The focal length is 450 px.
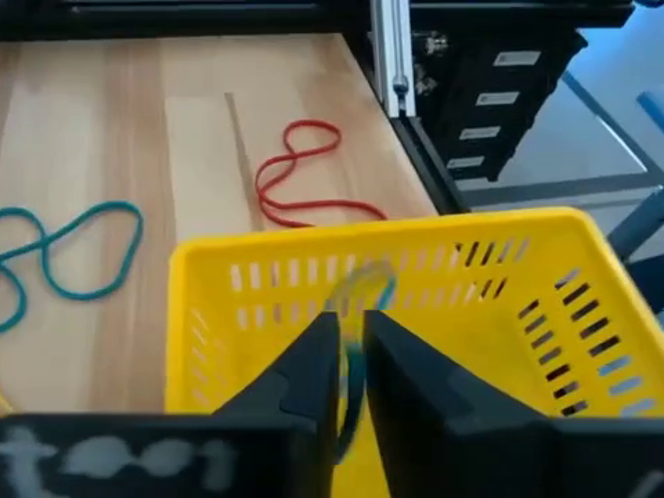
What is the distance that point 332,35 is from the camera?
0.358m

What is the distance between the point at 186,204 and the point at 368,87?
0.162 meters

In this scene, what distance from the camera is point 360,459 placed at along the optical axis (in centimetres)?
16.8

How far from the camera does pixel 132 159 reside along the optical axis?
0.248 meters

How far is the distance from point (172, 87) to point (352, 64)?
132mm

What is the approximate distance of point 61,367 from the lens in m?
0.174

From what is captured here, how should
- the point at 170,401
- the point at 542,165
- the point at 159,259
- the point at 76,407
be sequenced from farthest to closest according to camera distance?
1. the point at 542,165
2. the point at 159,259
3. the point at 76,407
4. the point at 170,401

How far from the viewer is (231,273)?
16.0 cm

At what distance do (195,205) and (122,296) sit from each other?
0.062 meters

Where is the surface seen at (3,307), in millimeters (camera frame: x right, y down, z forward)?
(-142, 25, 186)

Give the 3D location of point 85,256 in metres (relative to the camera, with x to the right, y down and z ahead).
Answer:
(-0.117, 0.004, 0.206)

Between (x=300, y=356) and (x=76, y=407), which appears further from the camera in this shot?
(x=76, y=407)

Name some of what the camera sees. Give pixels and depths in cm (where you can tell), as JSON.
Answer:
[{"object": "bin", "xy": [422, 277], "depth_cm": 18.3}, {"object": "thin green-teal rubber band", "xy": [354, 381]}]

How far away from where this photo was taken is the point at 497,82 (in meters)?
0.429

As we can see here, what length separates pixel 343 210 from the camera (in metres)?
0.245

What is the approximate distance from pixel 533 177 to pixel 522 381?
1.475 m

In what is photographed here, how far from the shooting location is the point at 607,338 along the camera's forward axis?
0.156 meters
